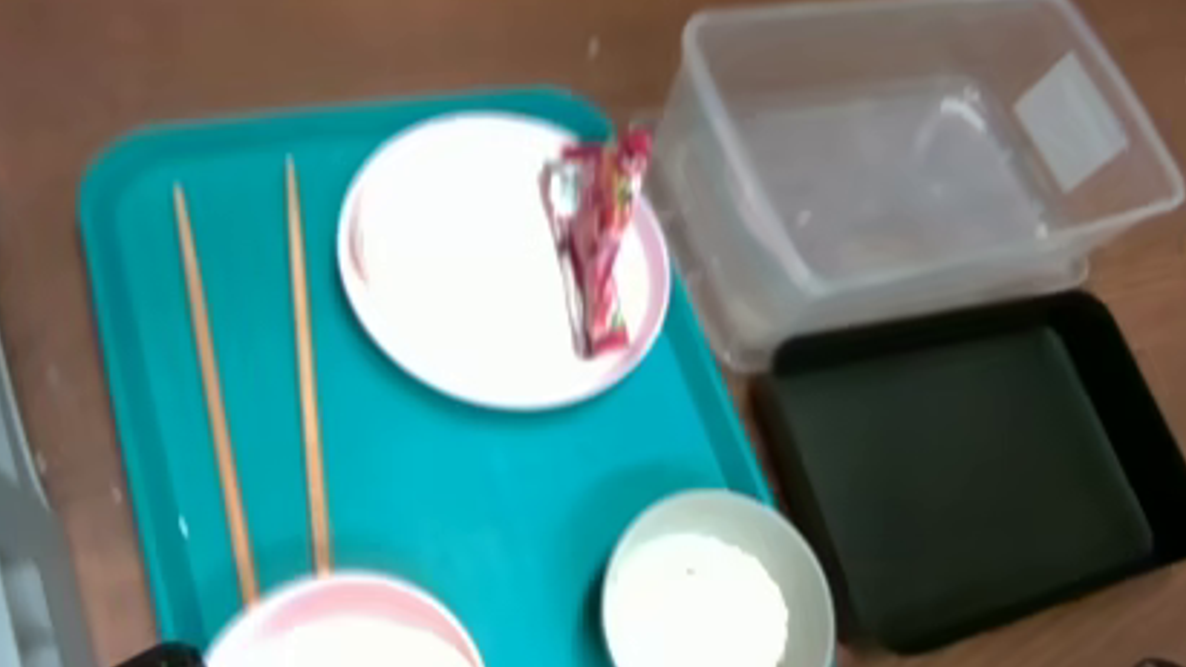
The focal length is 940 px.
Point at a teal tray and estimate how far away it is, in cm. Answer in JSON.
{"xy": [486, 500], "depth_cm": 48.3}
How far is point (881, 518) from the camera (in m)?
0.555
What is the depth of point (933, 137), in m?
0.702
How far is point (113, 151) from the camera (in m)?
0.479
